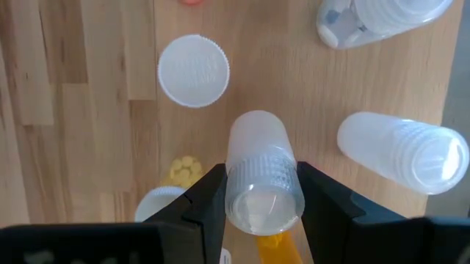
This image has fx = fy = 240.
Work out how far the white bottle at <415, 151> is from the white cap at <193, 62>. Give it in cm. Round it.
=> It comes to 10 cm.
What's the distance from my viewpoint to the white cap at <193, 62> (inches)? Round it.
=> The white cap at <193, 62> sits about 3 in away.
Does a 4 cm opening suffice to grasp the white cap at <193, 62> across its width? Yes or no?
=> Yes.
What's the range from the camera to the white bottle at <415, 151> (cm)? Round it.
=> Around 11 cm.
